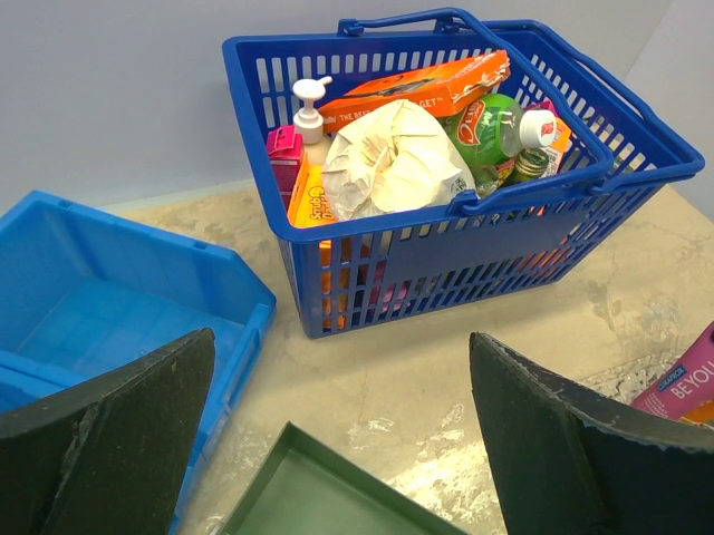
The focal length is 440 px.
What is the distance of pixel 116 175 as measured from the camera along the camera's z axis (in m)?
0.53

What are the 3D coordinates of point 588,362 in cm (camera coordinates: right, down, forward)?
(25.2, 10.3, 48.4)

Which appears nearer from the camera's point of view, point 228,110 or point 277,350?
point 277,350

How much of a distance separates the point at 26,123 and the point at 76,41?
0.11m

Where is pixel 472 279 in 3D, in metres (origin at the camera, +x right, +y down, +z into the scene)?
(0.113, 0.008, 0.454)

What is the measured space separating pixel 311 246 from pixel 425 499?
24.6 cm

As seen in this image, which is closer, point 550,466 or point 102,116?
point 550,466

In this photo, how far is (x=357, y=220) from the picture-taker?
302mm

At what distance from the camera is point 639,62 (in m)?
0.76

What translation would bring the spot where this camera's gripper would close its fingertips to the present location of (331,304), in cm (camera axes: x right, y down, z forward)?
(-2.1, 0.7, 25.1)

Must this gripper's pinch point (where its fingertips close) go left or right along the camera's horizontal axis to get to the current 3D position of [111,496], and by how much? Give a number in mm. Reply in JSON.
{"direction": "left", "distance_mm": 43}

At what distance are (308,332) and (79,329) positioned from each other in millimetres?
231

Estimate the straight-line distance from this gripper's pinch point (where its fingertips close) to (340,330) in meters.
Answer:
0.32

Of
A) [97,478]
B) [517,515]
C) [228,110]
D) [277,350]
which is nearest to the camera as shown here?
[97,478]

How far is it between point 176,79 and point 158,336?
281mm

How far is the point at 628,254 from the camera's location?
1.963 feet

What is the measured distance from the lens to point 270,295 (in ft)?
1.36

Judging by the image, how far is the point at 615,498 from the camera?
0.07 metres

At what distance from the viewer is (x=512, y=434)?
0.11 m

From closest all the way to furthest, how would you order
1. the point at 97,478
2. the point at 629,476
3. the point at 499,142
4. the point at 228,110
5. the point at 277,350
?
1. the point at 629,476
2. the point at 97,478
3. the point at 499,142
4. the point at 277,350
5. the point at 228,110

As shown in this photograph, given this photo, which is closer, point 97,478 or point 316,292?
point 97,478

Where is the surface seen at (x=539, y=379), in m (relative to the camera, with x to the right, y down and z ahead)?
(0.040, 0.025, 0.100)

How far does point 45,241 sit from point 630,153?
58.2 centimetres

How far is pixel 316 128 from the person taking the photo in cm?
43.4

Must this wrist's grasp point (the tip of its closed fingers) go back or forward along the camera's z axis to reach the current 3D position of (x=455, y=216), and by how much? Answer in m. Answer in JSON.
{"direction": "forward", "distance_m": 0.166}

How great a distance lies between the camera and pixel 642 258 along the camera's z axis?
0.60 meters

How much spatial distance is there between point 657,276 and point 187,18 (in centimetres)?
64.8
